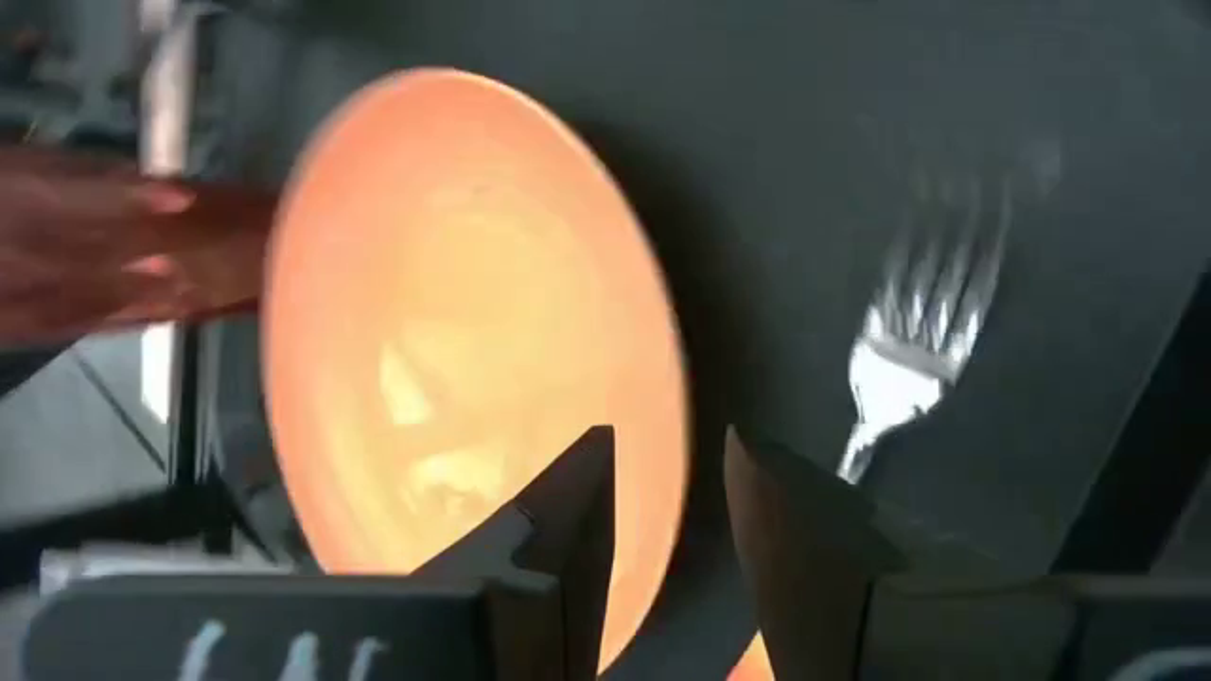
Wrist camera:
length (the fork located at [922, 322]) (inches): 3.3
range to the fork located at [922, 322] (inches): 6.5
